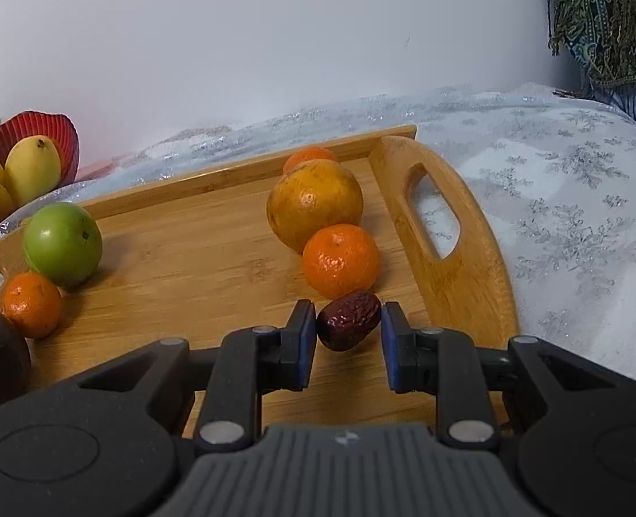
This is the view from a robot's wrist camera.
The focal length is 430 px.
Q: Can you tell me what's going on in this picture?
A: A black gripper is holding a small, wrinkled, dark red fruit over a wooden tray with other fruit on it.
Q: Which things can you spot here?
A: A black gripper, a wrinkled dark red fruit, several orange fruits, a round green fruit, a wooden tray, a red bowl with yellow fruit, and a patterned white cloth.
Q: Estimate depth: the tangerine located at (340, 259). Give it in m. No need to be exact.
A: 0.19m
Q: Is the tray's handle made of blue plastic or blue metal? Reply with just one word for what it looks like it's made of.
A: Wood
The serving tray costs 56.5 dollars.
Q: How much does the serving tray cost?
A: The serving tray costs 56.5 dollars.
